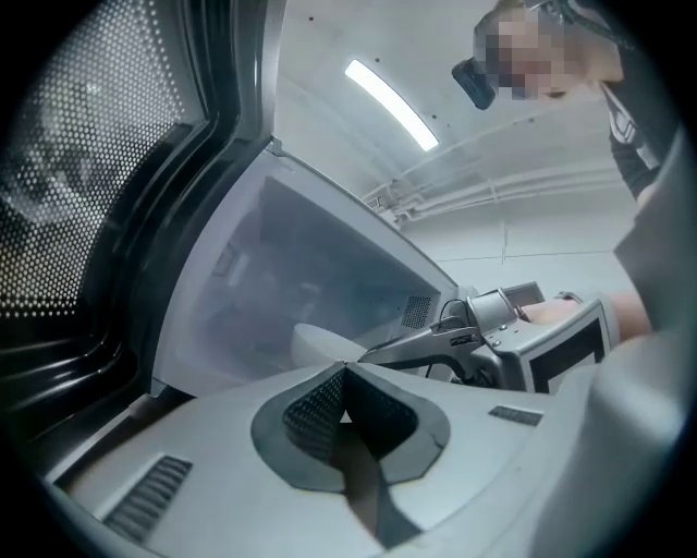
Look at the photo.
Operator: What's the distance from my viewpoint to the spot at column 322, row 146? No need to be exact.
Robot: 254 centimeters
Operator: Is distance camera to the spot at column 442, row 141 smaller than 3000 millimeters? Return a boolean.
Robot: true
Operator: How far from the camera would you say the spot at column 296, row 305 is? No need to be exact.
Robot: 41 centimeters
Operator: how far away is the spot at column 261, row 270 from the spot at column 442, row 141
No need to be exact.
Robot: 281 centimeters
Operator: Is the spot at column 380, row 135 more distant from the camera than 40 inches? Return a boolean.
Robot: true
